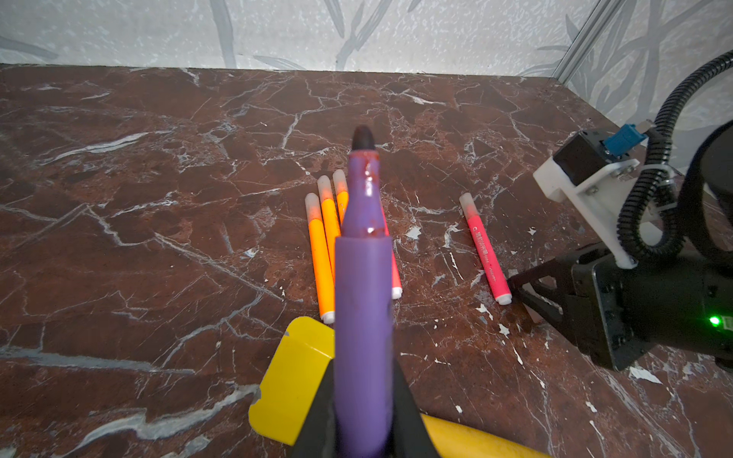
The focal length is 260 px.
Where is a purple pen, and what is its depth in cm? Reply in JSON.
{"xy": [362, 361], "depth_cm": 6.0}
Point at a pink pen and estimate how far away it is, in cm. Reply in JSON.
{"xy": [494, 275], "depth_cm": 26.4}
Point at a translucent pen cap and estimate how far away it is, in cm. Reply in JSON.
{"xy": [311, 199], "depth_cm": 28.0}
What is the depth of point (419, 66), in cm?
57.5
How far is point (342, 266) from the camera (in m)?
0.061
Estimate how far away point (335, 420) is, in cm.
6.9
